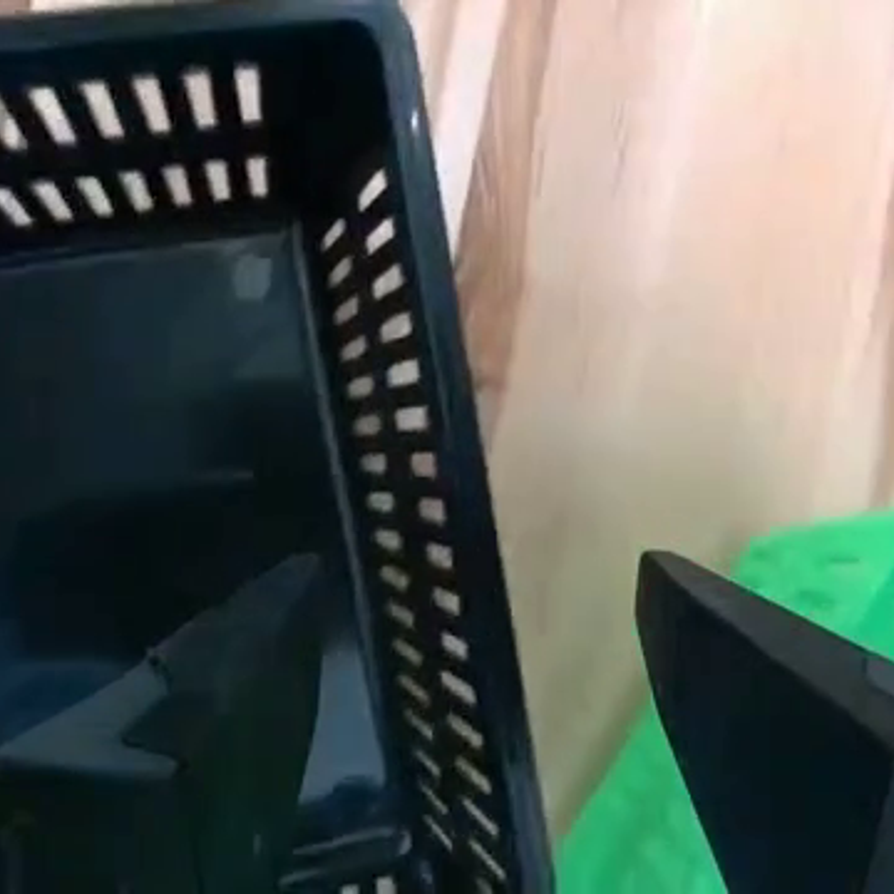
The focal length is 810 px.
The remaining forward travel before the fingers are even with the black basket near (68, 423) is 0.049 m.
The up/down move of the end effector in its own frame that lines it up with the black basket near (68, 423) is 0.008 m up.
